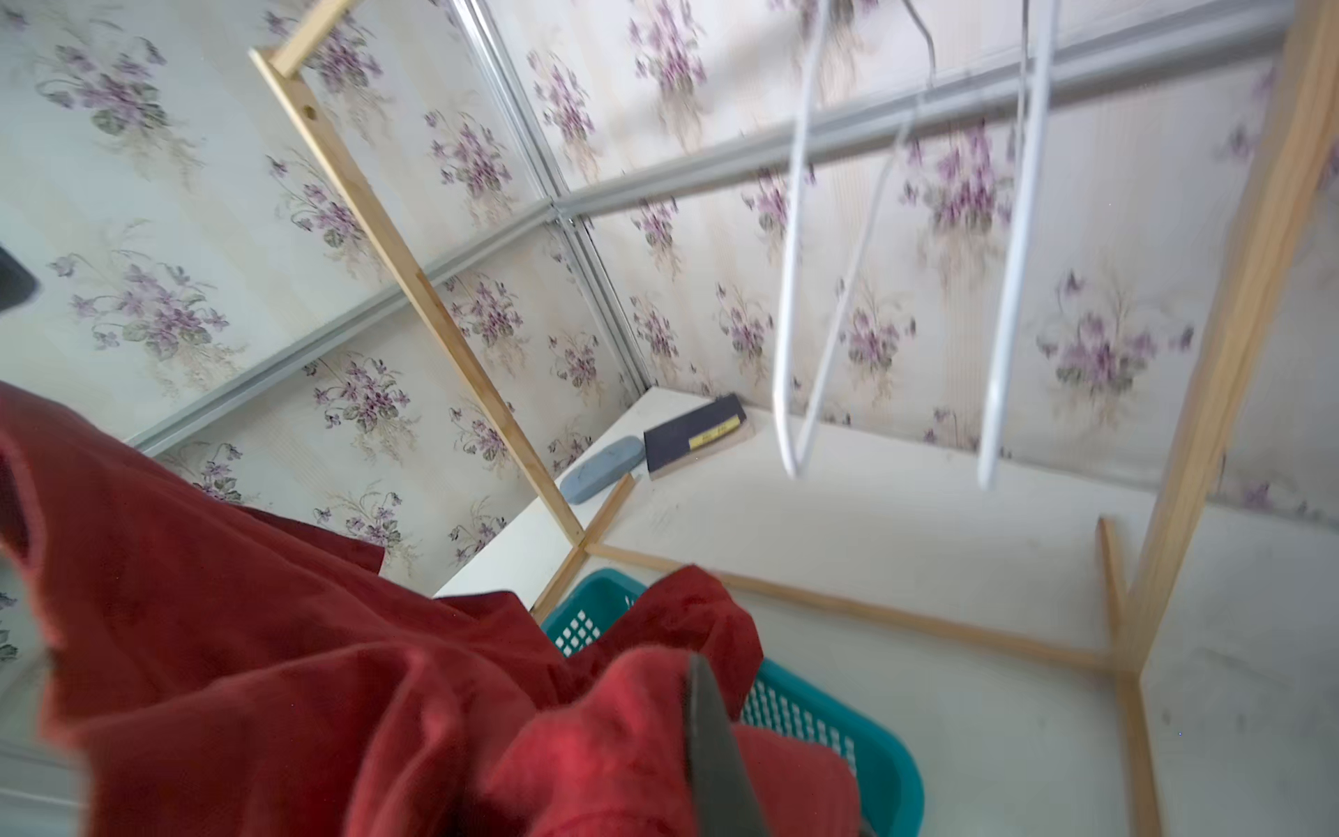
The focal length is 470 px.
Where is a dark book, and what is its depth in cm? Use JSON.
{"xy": [694, 434], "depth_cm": 80.9}
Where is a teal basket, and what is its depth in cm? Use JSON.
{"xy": [788, 707], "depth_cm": 36.4}
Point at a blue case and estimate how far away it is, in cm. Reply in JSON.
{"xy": [616, 460], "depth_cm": 81.7}
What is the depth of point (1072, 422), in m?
0.532
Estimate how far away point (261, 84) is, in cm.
59.2
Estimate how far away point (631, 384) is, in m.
1.054
